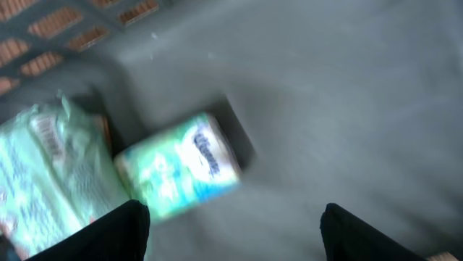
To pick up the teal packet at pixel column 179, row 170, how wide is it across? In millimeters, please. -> about 72 mm
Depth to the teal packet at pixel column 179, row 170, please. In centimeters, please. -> about 15.0 cm
